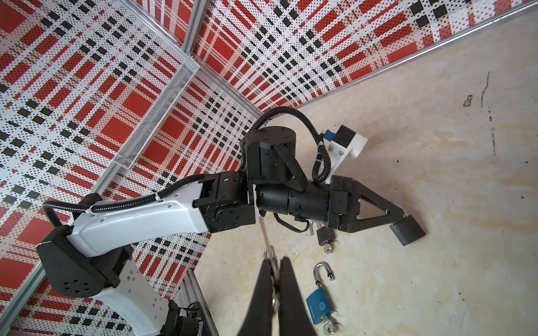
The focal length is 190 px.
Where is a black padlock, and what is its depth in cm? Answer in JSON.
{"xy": [408, 232], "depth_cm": 26.0}
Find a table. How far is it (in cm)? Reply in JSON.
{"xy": [436, 146], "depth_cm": 29.8}
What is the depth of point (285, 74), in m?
0.712
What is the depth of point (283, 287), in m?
0.073
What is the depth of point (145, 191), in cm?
72.4
